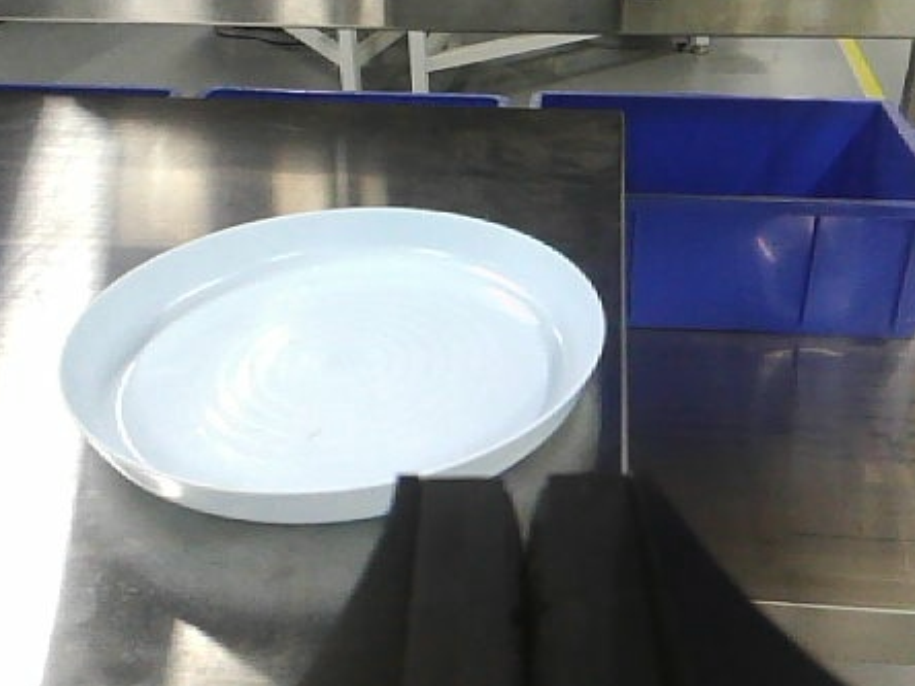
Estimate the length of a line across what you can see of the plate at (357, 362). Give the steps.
Physical span ≈ 17.4 cm
Opposite edges: (65, 395), (602, 336)
Span in the image = sqrt((602 - 65)^2 + (395 - 336)^2) = 540 px
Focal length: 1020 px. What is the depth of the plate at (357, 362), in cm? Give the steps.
Distance from the camera = focal length * physical span / span in the image = 1020 * 17.4 / 540 = 32.9 cm
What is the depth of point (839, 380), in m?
1.09
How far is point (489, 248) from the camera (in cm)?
41.4
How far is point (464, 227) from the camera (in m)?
0.42
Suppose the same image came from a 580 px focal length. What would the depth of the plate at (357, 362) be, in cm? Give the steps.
Distance from the camera = focal length * physical span / span in the image = 580 * 17.4 / 540 = 18.7 cm
